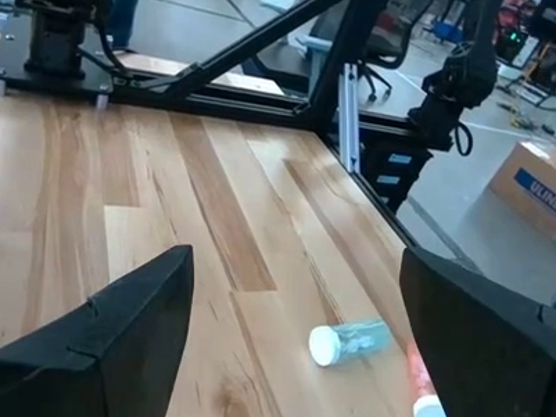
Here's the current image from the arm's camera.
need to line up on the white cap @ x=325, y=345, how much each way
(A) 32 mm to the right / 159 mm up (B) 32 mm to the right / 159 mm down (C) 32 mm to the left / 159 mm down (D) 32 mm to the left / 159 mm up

B

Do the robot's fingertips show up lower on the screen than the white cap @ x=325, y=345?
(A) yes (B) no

B

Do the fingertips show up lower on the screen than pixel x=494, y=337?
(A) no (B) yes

A

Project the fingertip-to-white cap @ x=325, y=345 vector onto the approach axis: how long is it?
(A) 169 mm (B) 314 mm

A

